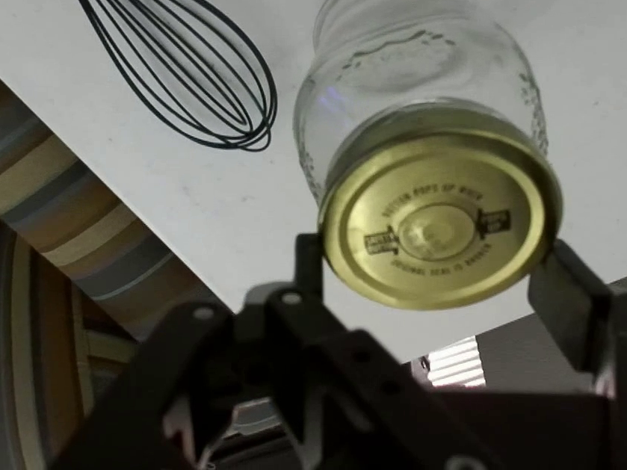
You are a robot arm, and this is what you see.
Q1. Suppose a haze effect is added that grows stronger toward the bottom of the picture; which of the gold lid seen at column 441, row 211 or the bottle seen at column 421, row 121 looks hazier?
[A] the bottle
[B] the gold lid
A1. B

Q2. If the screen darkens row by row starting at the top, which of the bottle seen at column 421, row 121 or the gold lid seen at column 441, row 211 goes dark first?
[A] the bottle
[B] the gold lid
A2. A

